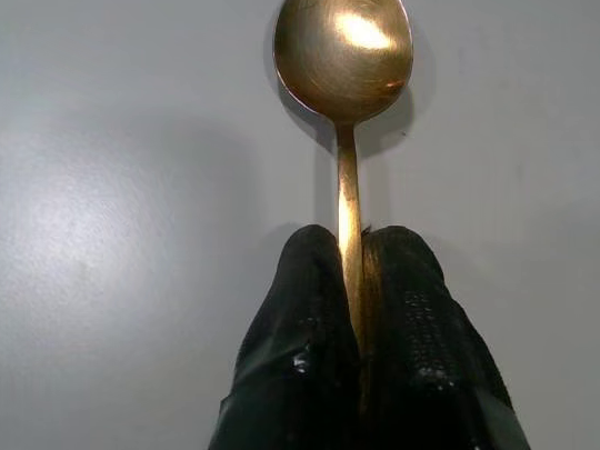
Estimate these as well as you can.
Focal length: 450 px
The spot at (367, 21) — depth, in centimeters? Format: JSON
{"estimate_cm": 11.4}

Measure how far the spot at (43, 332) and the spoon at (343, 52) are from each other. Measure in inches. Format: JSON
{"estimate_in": 3.7}

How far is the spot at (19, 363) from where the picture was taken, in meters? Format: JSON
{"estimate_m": 0.097}

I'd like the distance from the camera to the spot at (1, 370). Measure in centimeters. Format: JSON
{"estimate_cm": 9.6}

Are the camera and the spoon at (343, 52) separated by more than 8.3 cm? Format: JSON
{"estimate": true}

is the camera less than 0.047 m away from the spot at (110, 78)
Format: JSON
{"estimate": false}

